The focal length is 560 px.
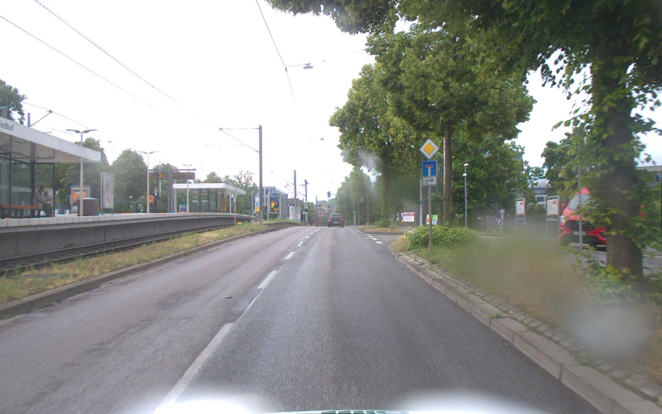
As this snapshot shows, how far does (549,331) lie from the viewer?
615cm

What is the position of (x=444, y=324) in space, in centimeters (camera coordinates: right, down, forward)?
(143, 152, 734)

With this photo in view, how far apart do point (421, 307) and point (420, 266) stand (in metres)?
4.92

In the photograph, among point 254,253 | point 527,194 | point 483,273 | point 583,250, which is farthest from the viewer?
point 527,194

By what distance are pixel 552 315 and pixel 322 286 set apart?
4909 millimetres

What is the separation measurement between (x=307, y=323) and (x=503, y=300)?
113 inches

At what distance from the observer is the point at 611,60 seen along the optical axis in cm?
685

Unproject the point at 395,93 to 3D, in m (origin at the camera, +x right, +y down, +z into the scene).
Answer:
(1.91, -3.42, 18.09)

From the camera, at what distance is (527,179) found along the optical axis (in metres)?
64.4

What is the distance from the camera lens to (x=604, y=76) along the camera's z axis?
22.2 ft

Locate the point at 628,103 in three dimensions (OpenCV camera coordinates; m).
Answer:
(3.51, -1.15, 6.69)

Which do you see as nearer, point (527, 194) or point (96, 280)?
point (96, 280)

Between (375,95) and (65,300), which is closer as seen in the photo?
(65,300)

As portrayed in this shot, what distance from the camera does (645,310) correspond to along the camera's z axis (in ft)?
20.2

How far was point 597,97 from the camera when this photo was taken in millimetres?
6880

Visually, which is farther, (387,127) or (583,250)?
(387,127)

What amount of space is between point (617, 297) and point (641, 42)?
3.13 m

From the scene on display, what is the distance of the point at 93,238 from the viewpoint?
23.4 meters

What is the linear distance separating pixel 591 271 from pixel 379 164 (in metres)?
32.1

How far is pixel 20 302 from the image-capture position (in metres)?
8.34

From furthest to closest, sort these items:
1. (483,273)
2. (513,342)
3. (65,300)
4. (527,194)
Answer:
1. (527,194)
2. (483,273)
3. (65,300)
4. (513,342)

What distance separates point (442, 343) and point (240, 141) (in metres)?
37.4

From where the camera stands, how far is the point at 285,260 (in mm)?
15846
